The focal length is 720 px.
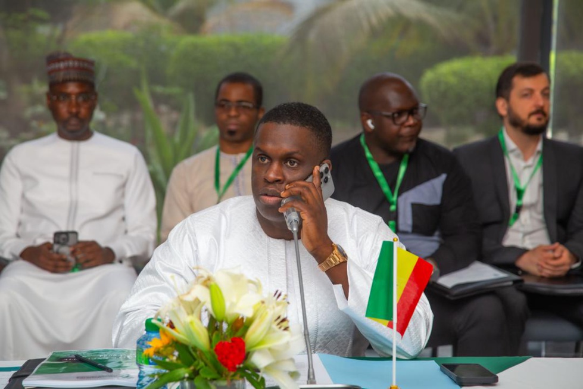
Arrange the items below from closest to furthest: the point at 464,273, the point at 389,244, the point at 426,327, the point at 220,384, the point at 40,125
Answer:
the point at 220,384, the point at 389,244, the point at 426,327, the point at 464,273, the point at 40,125

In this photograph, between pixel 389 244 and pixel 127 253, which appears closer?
pixel 389 244

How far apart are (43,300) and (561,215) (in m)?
3.35

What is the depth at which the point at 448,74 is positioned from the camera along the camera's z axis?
6016 millimetres

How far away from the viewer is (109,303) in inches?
168

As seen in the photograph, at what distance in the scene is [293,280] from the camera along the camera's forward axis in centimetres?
279

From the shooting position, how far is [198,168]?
16.5 ft

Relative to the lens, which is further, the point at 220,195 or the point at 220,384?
the point at 220,195

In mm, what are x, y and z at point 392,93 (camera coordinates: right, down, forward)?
(644, -644, 4594)

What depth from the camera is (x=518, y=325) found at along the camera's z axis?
13.7 feet

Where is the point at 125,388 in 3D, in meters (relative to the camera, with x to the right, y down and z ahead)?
(-0.47, 0.56, 2.06)

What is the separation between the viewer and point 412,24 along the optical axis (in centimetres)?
595

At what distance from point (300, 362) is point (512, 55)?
444 centimetres

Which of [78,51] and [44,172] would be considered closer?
[44,172]

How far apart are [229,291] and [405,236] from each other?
115 inches

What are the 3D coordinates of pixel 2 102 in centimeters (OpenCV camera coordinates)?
(-228, -72, 566)

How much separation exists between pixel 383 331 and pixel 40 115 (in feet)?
13.5

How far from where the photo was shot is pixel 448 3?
5945 millimetres

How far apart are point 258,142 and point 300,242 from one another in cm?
45

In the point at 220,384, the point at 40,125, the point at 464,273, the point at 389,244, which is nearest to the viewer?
the point at 220,384

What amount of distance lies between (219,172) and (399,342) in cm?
276
